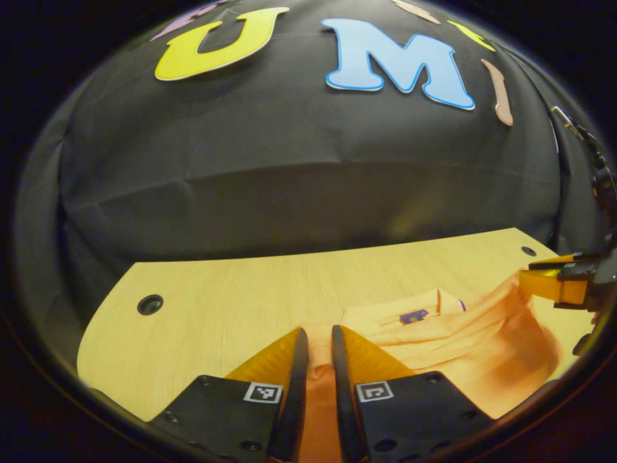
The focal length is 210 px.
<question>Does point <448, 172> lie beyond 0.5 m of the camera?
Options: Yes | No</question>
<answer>No</answer>
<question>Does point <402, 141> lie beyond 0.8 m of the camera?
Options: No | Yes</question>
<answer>No</answer>
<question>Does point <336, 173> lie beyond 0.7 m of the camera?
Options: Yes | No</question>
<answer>No</answer>
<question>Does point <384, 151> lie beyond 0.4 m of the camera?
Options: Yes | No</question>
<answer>No</answer>
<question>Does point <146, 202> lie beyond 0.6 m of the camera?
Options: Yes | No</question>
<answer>No</answer>
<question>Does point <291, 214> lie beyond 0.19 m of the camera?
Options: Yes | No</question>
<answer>Yes</answer>
